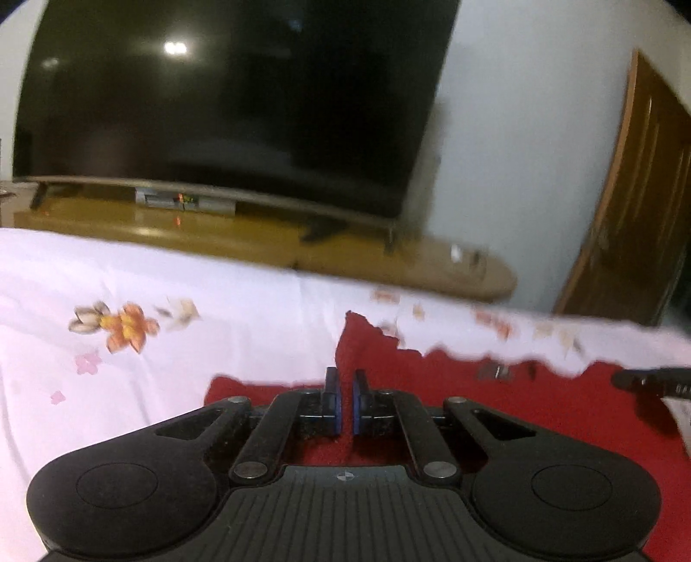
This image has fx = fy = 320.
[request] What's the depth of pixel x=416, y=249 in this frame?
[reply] 900 millimetres from the camera.
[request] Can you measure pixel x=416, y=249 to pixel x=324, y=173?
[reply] approx 340 millimetres
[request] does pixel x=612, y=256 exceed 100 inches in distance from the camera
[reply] Nope
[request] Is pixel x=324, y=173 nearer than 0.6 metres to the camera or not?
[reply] Nope
